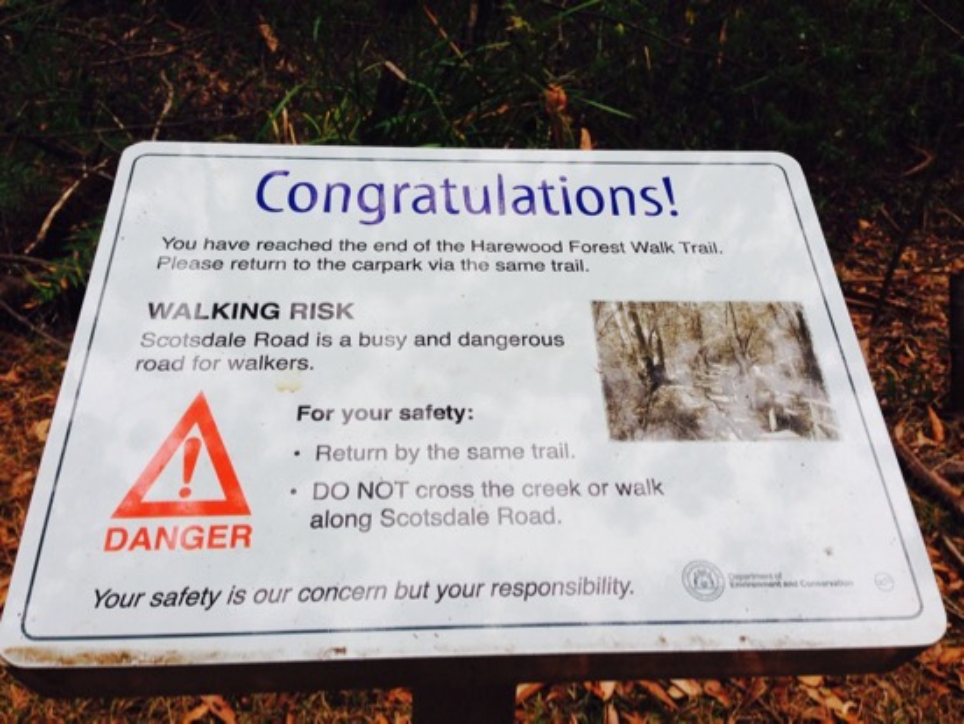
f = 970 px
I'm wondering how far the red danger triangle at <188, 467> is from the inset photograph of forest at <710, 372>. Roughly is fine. 393 millimeters.
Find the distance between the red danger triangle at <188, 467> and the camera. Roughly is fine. 681 millimeters.
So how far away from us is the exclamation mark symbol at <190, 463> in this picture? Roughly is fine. 682 millimeters.
